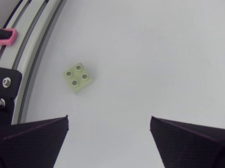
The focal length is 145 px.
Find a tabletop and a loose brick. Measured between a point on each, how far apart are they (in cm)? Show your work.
Tabletop: pixel (168, 52), depth ≈ 24.7 cm
Loose brick: pixel (78, 77), depth ≈ 19.6 cm
Gap across the image ≈ 15.8 cm
Depth gap = 24.7 − 19.6 = 5.1 cm
Straight-line distance = √(gap across the image² + depth gap²) = √(15.8² + 5.1²) = 16.6 cm
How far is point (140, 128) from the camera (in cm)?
20.2
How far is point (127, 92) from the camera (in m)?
0.217
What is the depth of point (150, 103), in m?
0.215
